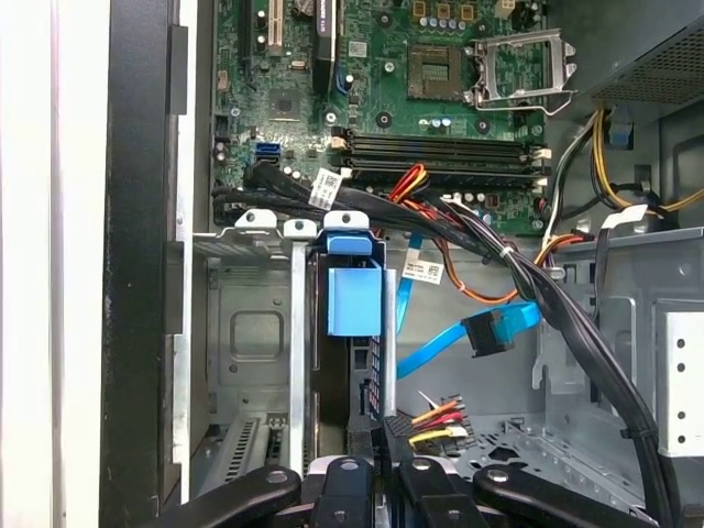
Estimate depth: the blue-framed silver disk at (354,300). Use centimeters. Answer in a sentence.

The estimated depth of the blue-framed silver disk at (354,300) from the camera is 16.8 cm.

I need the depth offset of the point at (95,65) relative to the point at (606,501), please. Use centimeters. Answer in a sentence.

Along the optical axis, the point at (95,65) is offset behind the point at (606,501) by 9.3 cm.

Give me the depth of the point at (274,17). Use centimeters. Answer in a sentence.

In camera coordinates, the point at (274,17) has a depth of 29.3 cm.

